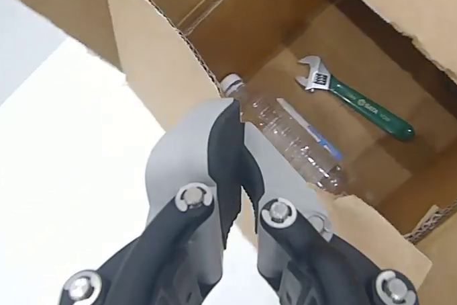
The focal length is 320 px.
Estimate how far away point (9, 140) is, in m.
0.496
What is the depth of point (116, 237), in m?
0.430
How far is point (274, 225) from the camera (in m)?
0.082
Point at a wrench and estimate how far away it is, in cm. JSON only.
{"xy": [319, 78], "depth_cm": 38.9}
